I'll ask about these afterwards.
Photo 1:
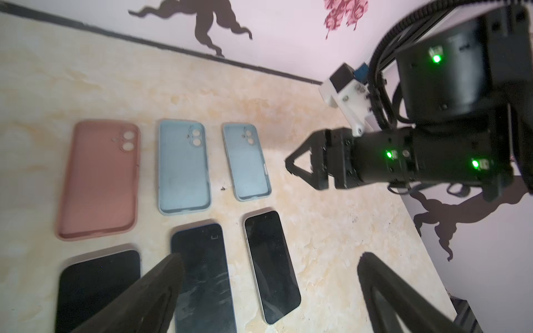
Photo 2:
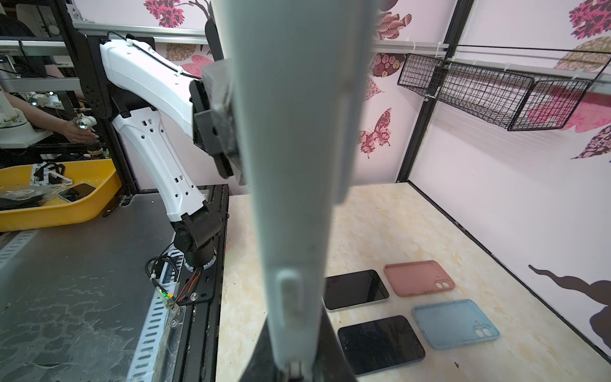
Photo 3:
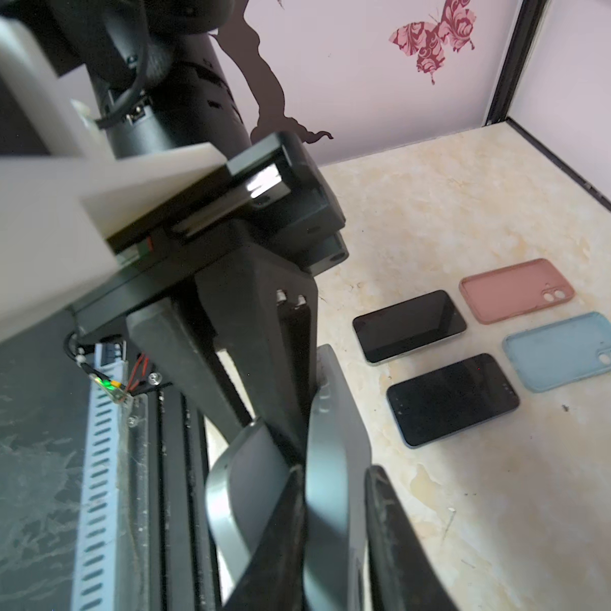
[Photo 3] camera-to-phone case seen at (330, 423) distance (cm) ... 10
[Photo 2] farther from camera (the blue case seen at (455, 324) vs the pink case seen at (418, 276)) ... pink case
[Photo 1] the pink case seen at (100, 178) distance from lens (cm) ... 25
